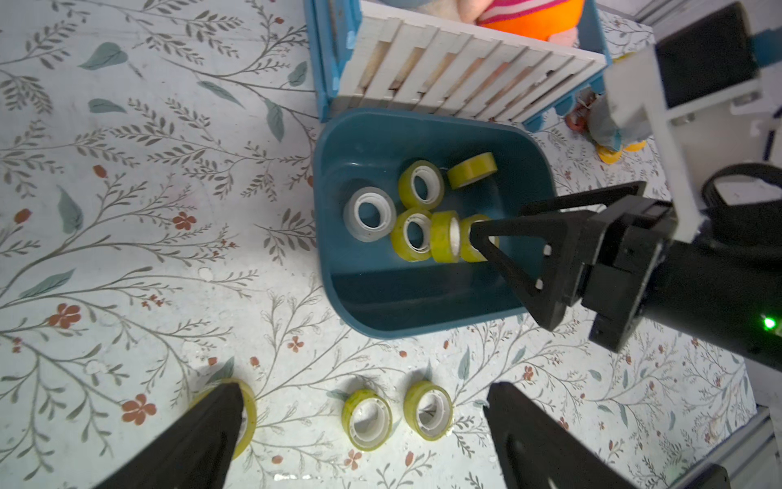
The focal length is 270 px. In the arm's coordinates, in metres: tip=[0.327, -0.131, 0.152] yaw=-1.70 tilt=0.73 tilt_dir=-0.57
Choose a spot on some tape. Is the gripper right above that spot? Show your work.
Tape: at (367, 410)
Spot straight below the gripper: (309, 337)
Offset right in the image ≈ 0.052 m
Offset up in the image ≈ -0.062 m
Image right, in the arm's axes = (cos(yaw), sin(yaw)) = (cos(-1.70), sin(-1.70)) = (-0.129, -0.992)
Image up, in the arm's axes = (-sin(yaw), cos(yaw)) = (0.992, -0.129)
Move = offset right * image right + offset up * image up = 0.052 * (-0.129, -0.992) + (-0.062) * (0.992, -0.129) = (-0.068, -0.044) m
Goal = tip + move = (0.327, -0.131) + (-0.068, -0.044) = (0.259, -0.175) m
Distance to move = sqrt((-0.068)^2 + (-0.044)^2) = 0.081 m
Lined up (within 0.02 m)? 0.081 >= 0.02, so no
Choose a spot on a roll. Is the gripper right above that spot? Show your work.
Roll: at (370, 196)
Spot straight below the gripper: (309, 337)
Offset right in the image ≈ 0.051 m
Offset up in the image ≈ 0.120 m
Image right, in the arm's axes = (cos(yaw), sin(yaw)) = (cos(-1.70), sin(-1.70)) = (-0.129, -0.992)
Image up, in the arm's axes = (-sin(yaw), cos(yaw)) = (0.992, -0.129)
Move = offset right * image right + offset up * image up = 0.051 * (-0.129, -0.992) + 0.120 * (0.992, -0.129) = (0.112, -0.066) m
Goal = tip + move = (0.327, -0.131) + (0.112, -0.066) = (0.439, -0.197) m
Distance to move = sqrt(0.112^2 + (-0.066)^2) = 0.130 m
Lined up (within 0.02 m)? 0.130 >= 0.02, so no
